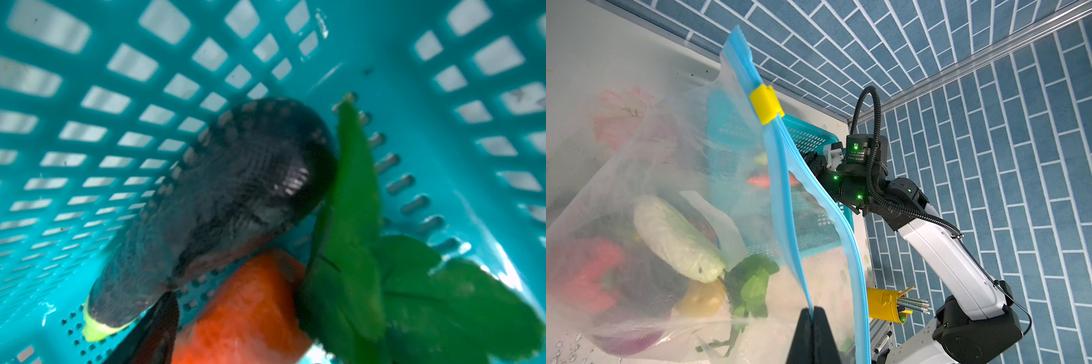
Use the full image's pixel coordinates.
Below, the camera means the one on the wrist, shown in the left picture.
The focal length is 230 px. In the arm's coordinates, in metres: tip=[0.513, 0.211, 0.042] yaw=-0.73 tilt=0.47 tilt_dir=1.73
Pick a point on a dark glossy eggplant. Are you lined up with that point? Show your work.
Dark glossy eggplant: pixel (221, 192)
Where the gripper would land: (250, 302)
Gap right in the image ≈ 0.001 m
Gap up in the image ≈ 0.049 m
Image right, in the arm's axes = (cos(yaw), sin(yaw)) = (cos(-0.73), sin(-0.73)) = (0.745, -0.667)
Image up, in the arm's axes = (-sin(yaw), cos(yaw)) = (0.667, 0.745)
Move = gap right × image right + gap up × image up = 0.001 × (0.745, -0.667) + 0.049 × (0.667, 0.745) = (0.033, 0.036) m
New position = tip + move = (0.513, 0.211) + (0.033, 0.036) = (0.546, 0.247) m
Length of the move = √(0.033² + 0.036²) = 0.049 m
Lined up (within 0.02 m)? 0.049 ≥ 0.02, so no
